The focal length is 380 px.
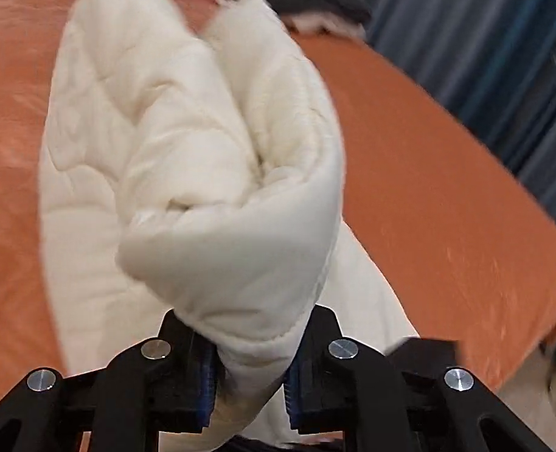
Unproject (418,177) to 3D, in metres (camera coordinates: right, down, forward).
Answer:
(0.269, -0.087, 0.688)

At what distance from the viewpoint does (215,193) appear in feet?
0.235

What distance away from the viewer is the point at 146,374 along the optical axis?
0.072 metres

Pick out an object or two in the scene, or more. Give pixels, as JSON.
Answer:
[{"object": "cream quilted cloth", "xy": [190, 171]}]

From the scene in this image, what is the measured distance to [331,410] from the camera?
0.072m

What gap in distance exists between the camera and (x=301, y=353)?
86mm

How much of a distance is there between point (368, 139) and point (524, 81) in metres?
0.964

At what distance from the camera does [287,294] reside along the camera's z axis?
77mm

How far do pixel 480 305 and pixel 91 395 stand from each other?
548mm

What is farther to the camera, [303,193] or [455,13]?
[455,13]

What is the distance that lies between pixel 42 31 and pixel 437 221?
858 millimetres

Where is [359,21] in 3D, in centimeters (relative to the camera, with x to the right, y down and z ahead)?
(30.7, -72.6, 120.4)

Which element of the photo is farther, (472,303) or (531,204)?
(531,204)

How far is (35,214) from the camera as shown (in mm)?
339

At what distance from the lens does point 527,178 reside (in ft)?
3.985

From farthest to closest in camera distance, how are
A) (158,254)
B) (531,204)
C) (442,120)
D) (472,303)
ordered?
(442,120) > (531,204) > (472,303) > (158,254)

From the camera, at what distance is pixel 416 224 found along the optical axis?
1.888 feet

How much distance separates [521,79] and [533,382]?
1.139 meters
